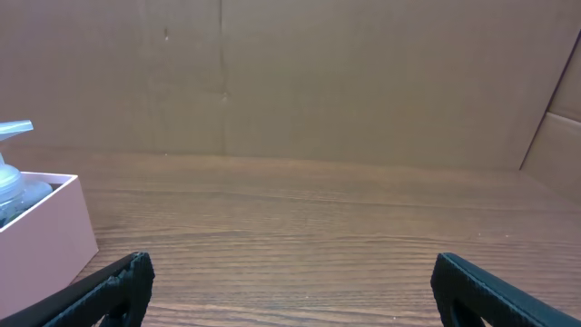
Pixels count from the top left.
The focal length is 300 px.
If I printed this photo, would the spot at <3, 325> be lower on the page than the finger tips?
yes
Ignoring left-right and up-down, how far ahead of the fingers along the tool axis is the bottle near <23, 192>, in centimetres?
~16 centimetres
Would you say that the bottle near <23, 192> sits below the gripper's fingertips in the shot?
no
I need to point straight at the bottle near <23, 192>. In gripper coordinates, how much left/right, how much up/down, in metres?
0.25 metres left / 0.07 metres down
